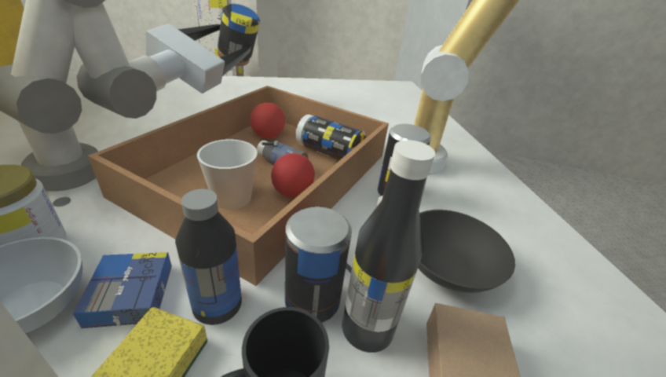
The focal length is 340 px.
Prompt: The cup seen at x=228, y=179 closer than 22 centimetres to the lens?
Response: No

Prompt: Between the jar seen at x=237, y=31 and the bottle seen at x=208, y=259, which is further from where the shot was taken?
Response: jar

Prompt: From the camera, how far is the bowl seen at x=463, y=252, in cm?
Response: 49.5

